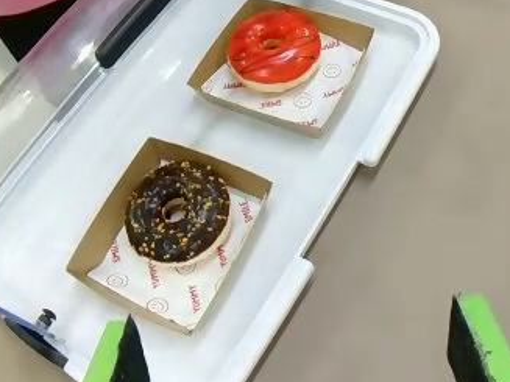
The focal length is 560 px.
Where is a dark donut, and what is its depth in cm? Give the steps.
Location: (184, 186)
Opposite edges: (138, 251), (216, 173)
Apparent span = sqrt((216 - 138)^2 + (251 - 173)^2) = 110 px
Actual span ≈ 9.3 cm
Distance from the camera = focal length * actual span / apparent span = 560 * 9.3 / 110 = 47.3 cm
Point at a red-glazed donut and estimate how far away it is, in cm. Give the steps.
Location: (275, 45)
Opposite edges: (228, 50), (320, 50)
Apparent span = 320 - 228 = 92 px
Actual span ≈ 8.9 cm
Distance from the camera = focal length * actual span / apparent span = 560 * 8.9 / 92 = 54.2 cm
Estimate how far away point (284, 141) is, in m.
0.51
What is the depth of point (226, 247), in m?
0.46
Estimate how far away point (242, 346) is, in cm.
40.6
